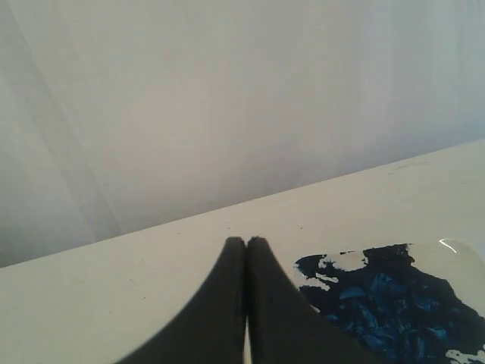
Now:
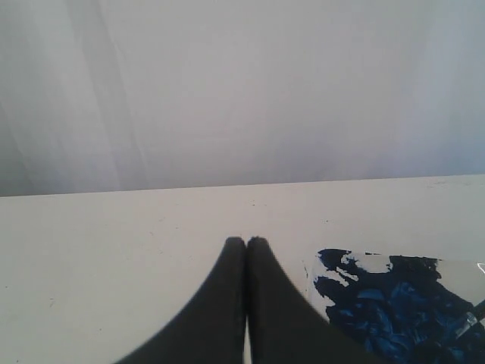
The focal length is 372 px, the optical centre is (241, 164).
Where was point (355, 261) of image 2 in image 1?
[331, 263]
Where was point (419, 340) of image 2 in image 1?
[403, 328]
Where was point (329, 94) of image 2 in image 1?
[278, 106]
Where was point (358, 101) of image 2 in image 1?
[307, 108]
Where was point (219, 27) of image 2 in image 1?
[158, 65]
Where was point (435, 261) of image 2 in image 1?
[406, 246]
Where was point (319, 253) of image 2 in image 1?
[296, 263]
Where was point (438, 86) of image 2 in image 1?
[376, 79]
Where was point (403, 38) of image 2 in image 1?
[333, 41]
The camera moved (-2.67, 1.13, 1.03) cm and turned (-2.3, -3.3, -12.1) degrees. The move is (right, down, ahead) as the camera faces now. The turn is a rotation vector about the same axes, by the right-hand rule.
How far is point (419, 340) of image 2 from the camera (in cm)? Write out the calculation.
Match in image 1: (403, 328)
Lens distortion: small
With the camera's turn undone = (403, 328) rotated by (2.3, 3.3, 12.1) degrees = (389, 347)
Shift in x = 389 - 419 = -30 px
Pixels from centre = 389 - 241 = 148 px
Depth = (focal length × move right - pixels from centre × move ahead) / shift = (372 × (-2.67) - 148 × 1.03) / (-30) = (-993.24 - 152.44) / (-30) = -1145.68 / (-30) = 38.2 cm
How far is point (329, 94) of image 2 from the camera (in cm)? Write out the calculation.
Match in image 1: (278, 106)
Lens distortion: small
With the camera's turn undone = (278, 106) rotated by (2.3, 3.3, 12.1) degrees = (313, 102)
Shift in x = 313 - 329 = -16 px
Pixels from centre = 313 - 241 = 72 px
Depth = (focal length × move right - pixels from centre × move ahead) / shift = (372 × (-2.67) - 72 × 1.03) / (-16) = (-993.24 - 74.16) / (-16) = -1067.4 / (-16) = 66.7 cm
